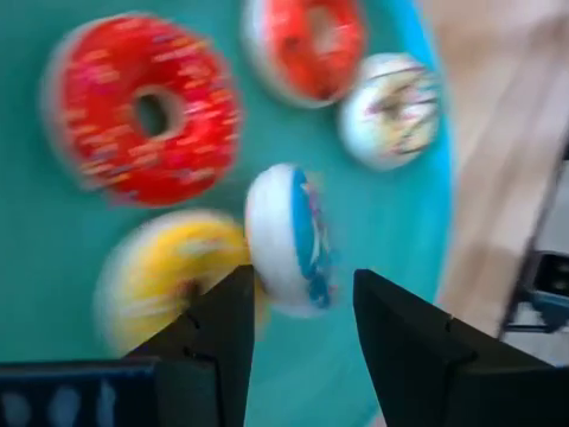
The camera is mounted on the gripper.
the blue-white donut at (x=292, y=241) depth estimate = 0.09 metres
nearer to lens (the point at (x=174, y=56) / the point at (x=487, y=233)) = The point at (x=174, y=56)
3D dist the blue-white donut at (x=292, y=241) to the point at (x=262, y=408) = 0.07 metres
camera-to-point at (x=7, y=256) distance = 0.08 metres
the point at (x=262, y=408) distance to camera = 0.13 metres
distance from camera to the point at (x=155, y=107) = 0.09 metres
